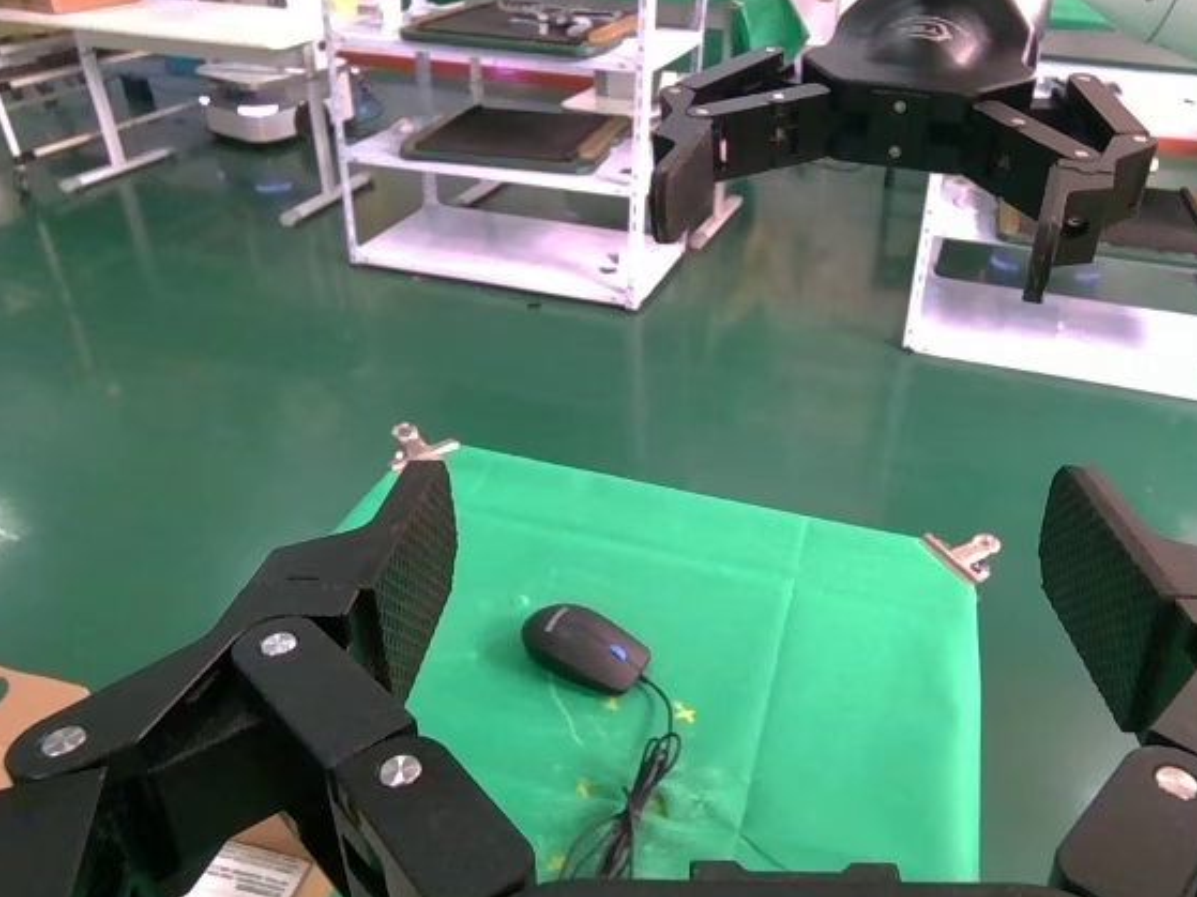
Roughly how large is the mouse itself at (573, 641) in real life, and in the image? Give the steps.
True size ≈ 10.0 cm
Endpoints: (529, 619), (638, 674)
Size in the image = √((638 − 529)² + (674 − 619)²) = 122 px
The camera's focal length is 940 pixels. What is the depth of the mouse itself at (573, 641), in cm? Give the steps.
Depth = focal length × true size / size in the image = 940 × 10.0 / 122 = 77.0 cm
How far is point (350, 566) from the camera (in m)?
0.124
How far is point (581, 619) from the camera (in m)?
0.745
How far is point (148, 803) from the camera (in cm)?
9.4
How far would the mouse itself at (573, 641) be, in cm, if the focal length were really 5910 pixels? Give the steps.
Depth = focal length × true size / size in the image = 5910 × 10.0 / 122 = 484.4 cm
